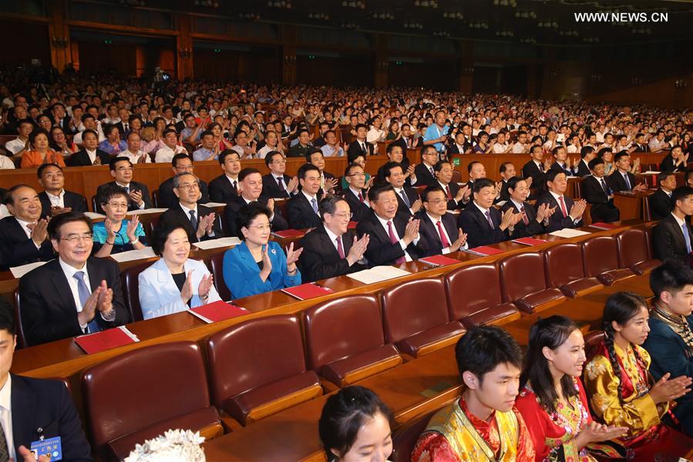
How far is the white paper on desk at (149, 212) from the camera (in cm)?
424.4
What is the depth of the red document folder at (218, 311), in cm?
242.4
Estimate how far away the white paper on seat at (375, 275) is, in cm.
307.4
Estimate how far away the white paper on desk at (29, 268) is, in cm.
290.2
